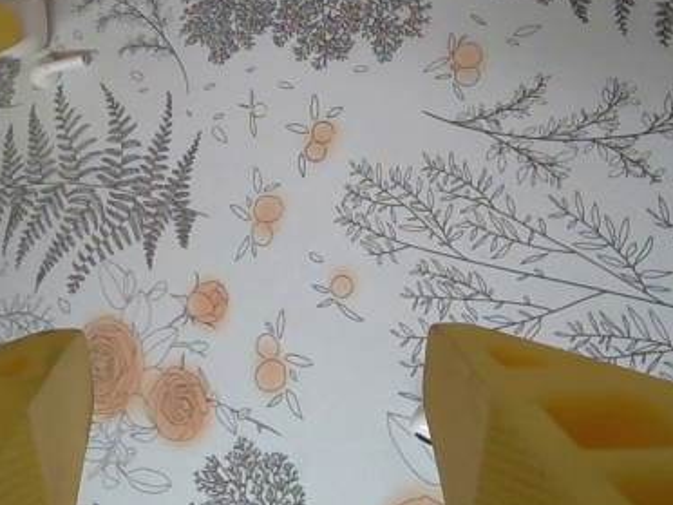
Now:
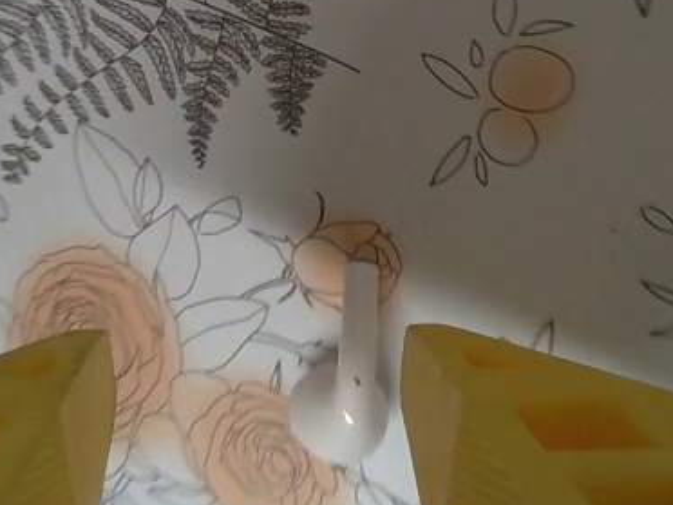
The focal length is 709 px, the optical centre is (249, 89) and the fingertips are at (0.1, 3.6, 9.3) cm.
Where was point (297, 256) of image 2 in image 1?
[188, 302]
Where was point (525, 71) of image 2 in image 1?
[266, 206]
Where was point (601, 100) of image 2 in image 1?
[292, 213]
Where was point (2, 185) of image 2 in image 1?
[68, 295]
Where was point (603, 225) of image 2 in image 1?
[297, 264]
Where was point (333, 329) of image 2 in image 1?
[203, 333]
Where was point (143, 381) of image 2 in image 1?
[128, 378]
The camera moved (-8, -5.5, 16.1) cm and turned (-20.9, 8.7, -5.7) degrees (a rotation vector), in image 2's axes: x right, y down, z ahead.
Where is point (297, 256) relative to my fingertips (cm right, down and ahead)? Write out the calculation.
Match in image 1: (188, 302)
Lens distortion: small
Without the rotation = (188, 302) rotated by (20.9, -8.7, 5.7) degrees = (73, 27)
Parallax in y = 27 − 256 = -229 px
Pixels from centre = 27 − 89 = -62 px
Depth = (focal length × move down − pixels from centre × move ahead) ÷ parallax = (709 × (-5.5) − (-62) × 16.1) ÷ (-229) = (-3899.5 − (-998.2)) ÷ (-229) = -2901.3 ÷ (-229) = 12.7 cm
Right of the camera = (x − centre x) × depth ÷ focal length = (297 − 249) × 12.7 ÷ 709 = 0.9 cm
Down from the camera = (y − centre y) × depth ÷ focal length = (256 − 89) × 12.7 ÷ 709 = 3.0 cm
From the fingertips = (right, down, depth) − fingertips = (0.9, 3.0, 12.7) − (0.1, 3.6, 9.3) = (0.8, -0.6, 3.4) cm
Between the fingers? no
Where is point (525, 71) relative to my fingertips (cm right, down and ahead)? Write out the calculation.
Match in image 1: (266, 206)
Lens distortion: small
Without the rotation = (266, 206) rotated by (20.9, -8.7, 5.7) degrees = (158, -60)
Parallax in x = 158 − 525 = -367 px
Pixels from centre = 158 − 249 = -91 px
Depth = (focal length × move right − pixels from centre × move ahead) ÷ parallax = (709 × (-8) − (-91) × 16.1) ÷ (-367) = (-5672 − (-1465.1)) ÷ (-367) = -4206.9 ÷ (-367) = 11.5 cm
Right of the camera = (x − centre x) × depth ÷ focal length = (525 − 249) × 11.5 ÷ 709 = 4.5 cm
Down from the camera = (y − centre y) × depth ÷ focal length = (71 − 89) × 11.5 ÷ 709 = -0.3 cm
From the fingertips = (right, down, depth) − fingertips = (4.5, -0.3, 11.5) − (0.1, 3.6, 9.3) = (4.4, -3.9, 2.2) cm
Between the fingers? no
